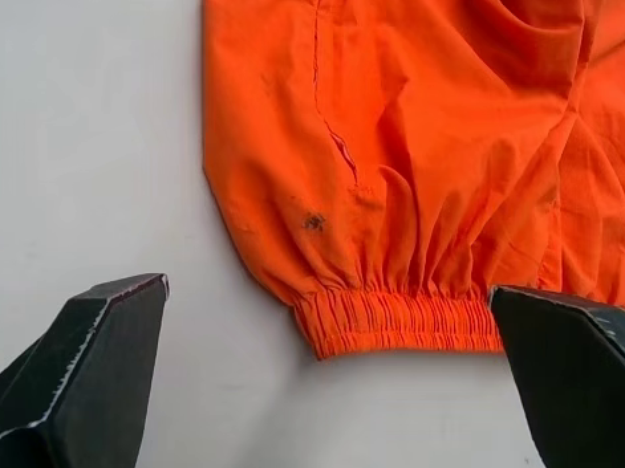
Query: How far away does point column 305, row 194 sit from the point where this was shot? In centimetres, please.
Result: Around 17.4 centimetres.
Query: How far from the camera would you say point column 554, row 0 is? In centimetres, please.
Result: 25.3 centimetres or so.
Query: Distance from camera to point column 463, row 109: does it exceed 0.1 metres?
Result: Yes
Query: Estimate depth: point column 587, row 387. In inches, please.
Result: The depth is 2.8 inches.
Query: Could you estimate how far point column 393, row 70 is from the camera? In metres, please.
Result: Roughly 0.221 metres from the viewpoint.
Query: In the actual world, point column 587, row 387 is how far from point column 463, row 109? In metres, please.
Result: Estimated: 0.174 metres.
